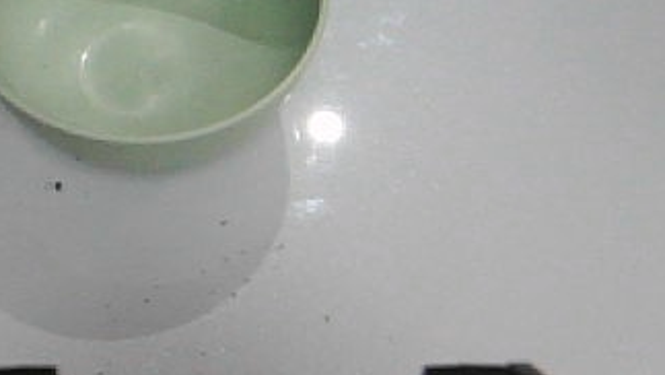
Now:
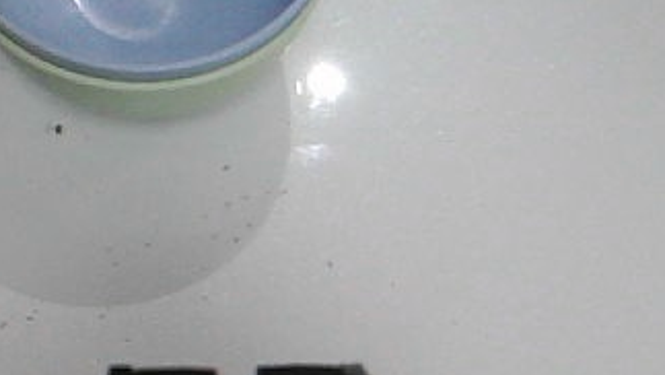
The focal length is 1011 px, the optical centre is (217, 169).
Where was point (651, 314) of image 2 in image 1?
[648, 366]
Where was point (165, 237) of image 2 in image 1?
[164, 293]
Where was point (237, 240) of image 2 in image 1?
[235, 294]
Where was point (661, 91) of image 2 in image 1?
[653, 143]
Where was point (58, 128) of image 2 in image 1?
[58, 185]
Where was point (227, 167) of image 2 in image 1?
[225, 222]
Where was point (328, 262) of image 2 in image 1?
[326, 316]
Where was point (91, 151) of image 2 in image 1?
[90, 207]
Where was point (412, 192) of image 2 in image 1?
[408, 245]
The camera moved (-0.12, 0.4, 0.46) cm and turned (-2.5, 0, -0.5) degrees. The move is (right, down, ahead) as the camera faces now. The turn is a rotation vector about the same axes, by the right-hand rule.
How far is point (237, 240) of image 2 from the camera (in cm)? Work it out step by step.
In image 1: (235, 294)
Lens distortion: small
Corrected for the turn = (235, 294) rotated by (2.5, 0, 0.5) degrees = (234, 250)
Disparity in y = 250 − 240 = 10 px
Pixels from centre = 250 − 169 = 81 px
Depth = (focal length × move down − pixels from centre × move ahead) ÷ disparity = (1011 × 0.4 − 81 × 0.46) ÷ 10 = (404.4 − 37.26) ÷ 10 = 367.14 ÷ 10 = 36.7 cm
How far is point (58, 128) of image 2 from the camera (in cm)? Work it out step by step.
In image 1: (58, 185)
Lens distortion: small
Corrected for the turn = (58, 185) rotated by (2.5, 0, 0.5) degrees = (58, 139)
Disparity in y = 139 − 128 = 11 px
Pixels from centre = 139 − 169 = -30 px
Depth = (focal length × move down − pixels from centre × move ahead) ÷ disparity = (1011 × 0.4 − (-30) × 0.46) ÷ 11 = (404.4 − (-13.8)) ÷ 11 = 418.2 ÷ 11 = 38.0 cm
